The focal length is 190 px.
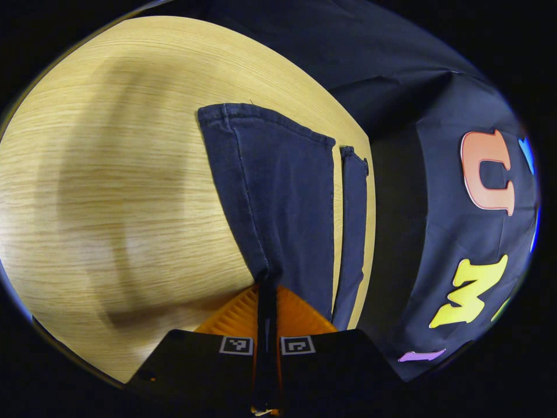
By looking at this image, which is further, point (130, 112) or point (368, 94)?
point (368, 94)

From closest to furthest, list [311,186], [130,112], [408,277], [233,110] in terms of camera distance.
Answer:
[130,112], [233,110], [311,186], [408,277]

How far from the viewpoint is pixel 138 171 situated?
0.07m

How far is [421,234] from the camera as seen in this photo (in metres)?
0.45

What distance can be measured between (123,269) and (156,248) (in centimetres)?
2.5

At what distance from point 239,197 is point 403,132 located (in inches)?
24.66

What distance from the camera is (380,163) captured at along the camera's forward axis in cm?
55.3

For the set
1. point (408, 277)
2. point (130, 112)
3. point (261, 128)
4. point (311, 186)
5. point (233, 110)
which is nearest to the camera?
point (130, 112)

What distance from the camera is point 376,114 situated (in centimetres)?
52.4

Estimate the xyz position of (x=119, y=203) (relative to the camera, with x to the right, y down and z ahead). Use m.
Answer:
(-0.079, -0.004, 0.068)

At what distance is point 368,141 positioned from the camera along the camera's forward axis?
54.4 cm

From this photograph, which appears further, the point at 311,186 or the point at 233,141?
the point at 311,186

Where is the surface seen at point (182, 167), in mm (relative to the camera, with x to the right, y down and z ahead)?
(-55, -28, 95)

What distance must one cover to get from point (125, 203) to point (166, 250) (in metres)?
0.04

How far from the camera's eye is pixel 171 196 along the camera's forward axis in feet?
0.30

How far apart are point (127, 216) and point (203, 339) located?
0.08m

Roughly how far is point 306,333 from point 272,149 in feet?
0.49

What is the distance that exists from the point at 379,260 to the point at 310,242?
519 mm

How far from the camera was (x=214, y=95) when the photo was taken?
106mm

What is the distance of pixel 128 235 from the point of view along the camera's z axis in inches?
2.82

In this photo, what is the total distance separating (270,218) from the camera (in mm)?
144

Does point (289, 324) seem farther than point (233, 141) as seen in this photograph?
No

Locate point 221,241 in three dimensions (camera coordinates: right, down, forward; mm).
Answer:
(-38, 25, 119)
